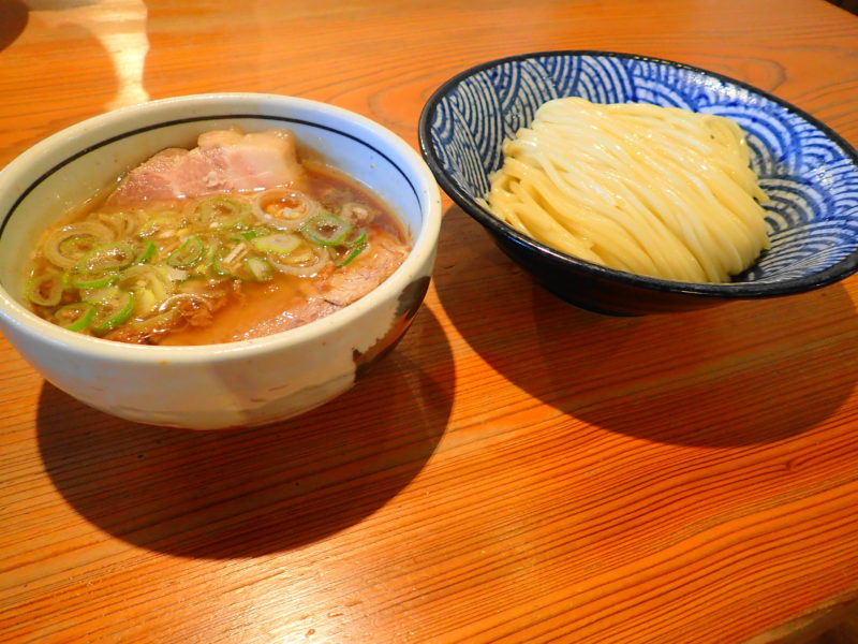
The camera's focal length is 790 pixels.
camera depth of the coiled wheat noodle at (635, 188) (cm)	36.3
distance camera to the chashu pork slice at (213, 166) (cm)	31.8
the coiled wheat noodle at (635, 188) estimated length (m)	0.122
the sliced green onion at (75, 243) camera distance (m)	0.287
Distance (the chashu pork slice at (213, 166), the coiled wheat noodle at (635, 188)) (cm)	18.6
